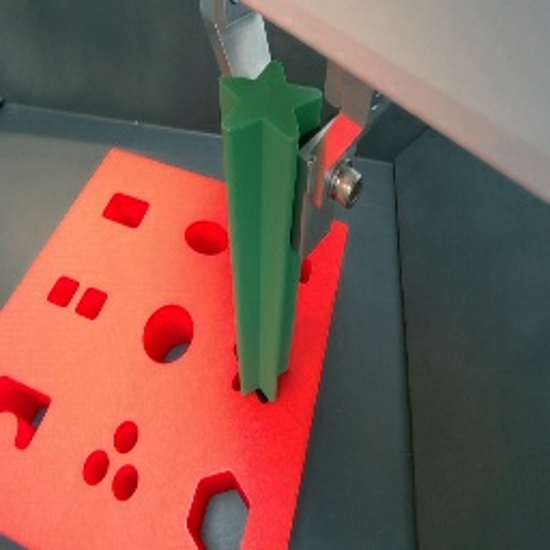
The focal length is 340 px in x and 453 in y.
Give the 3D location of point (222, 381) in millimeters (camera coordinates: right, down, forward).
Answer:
(-31, 53, 223)

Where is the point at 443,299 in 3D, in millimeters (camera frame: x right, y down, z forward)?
(144, 15, 274)

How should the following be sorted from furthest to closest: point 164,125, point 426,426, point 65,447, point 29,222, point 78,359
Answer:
1. point 164,125
2. point 29,222
3. point 426,426
4. point 78,359
5. point 65,447

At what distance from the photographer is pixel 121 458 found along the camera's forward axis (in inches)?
7.89

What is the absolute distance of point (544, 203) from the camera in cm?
22.5

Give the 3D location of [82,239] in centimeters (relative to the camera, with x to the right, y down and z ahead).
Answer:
(-15.1, -2.2, 27.1)

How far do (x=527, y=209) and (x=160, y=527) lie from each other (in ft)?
0.974

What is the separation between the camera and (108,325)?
23.9 centimetres

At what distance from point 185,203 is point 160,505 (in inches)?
6.98

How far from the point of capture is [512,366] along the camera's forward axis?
0.218m

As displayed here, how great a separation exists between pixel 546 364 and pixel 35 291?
0.350 meters

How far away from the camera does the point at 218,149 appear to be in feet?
1.289

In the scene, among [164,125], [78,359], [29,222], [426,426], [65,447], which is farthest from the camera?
[164,125]

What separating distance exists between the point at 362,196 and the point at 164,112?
24.2 cm

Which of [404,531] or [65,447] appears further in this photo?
[404,531]

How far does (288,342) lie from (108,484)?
12.3 cm

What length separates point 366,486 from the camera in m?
0.243

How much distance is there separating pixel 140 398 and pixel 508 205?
0.291 metres

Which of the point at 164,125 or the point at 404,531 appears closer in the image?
the point at 404,531

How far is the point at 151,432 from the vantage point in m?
0.207

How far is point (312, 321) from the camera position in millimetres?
244

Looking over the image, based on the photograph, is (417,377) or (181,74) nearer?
(417,377)

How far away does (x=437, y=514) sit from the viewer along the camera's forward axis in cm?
22.0
